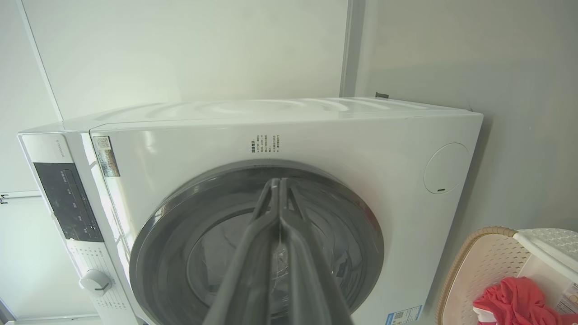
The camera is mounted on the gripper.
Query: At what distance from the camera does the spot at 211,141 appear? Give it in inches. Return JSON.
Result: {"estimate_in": 14.5}
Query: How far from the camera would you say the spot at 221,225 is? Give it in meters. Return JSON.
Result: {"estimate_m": 0.440}
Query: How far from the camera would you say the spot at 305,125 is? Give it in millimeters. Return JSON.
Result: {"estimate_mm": 383}
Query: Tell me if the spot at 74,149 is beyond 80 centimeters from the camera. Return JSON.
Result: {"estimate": false}
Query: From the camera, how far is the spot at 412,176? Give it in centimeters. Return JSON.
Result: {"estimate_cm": 45.8}
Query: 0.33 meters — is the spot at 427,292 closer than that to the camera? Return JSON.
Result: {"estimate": false}
